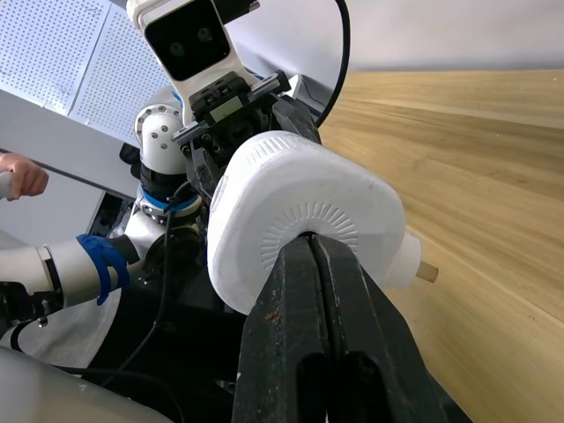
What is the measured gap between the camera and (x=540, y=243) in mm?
259

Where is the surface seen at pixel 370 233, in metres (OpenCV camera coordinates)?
(0.028, 0.008, 0.108)

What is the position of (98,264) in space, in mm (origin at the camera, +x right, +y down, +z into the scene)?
(-171, 52, 317)

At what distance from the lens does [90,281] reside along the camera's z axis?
0.31 m

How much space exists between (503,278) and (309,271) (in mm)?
265

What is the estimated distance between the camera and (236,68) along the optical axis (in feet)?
0.70

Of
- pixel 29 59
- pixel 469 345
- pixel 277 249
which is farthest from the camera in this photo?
pixel 29 59

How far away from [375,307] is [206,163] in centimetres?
14.7

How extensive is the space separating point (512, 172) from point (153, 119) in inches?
12.50

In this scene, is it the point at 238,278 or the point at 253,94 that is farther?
the point at 253,94

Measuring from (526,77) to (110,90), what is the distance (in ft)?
4.17

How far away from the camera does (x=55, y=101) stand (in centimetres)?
120.9

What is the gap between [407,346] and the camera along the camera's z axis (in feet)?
0.20

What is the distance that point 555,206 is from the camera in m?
0.26

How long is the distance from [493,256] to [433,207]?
0.09 meters

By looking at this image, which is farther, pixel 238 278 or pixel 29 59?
pixel 29 59

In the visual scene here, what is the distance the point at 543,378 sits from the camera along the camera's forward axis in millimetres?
224

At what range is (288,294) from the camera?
2.67 inches

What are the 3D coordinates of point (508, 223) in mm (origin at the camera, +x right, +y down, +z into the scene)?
(190, 13, 287)

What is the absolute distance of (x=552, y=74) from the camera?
0.31m

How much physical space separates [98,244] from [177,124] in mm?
139

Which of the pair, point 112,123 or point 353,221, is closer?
point 353,221

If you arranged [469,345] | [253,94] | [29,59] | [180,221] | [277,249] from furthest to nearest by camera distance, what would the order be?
[29,59] → [180,221] → [469,345] → [253,94] → [277,249]
